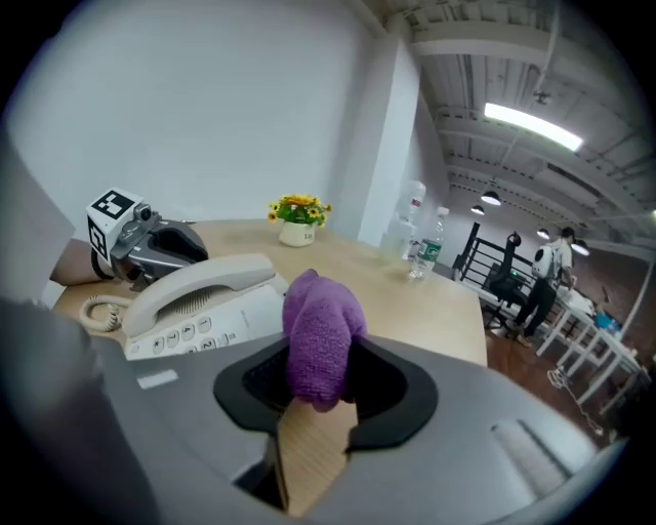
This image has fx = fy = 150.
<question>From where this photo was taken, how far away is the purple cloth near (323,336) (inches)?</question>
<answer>The purple cloth near (323,336) sits about 3.1 in away.</answer>
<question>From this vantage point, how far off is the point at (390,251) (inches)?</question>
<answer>Looks like 20.0 in.</answer>
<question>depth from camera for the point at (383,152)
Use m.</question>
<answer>Roughly 0.925 m from the viewpoint.</answer>
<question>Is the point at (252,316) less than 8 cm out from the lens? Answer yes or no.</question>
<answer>no</answer>
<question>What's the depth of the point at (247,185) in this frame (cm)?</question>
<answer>70.3 cm from the camera.</answer>
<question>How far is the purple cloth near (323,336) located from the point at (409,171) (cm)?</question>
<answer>Roughly 257.9 cm in a straight line.</answer>
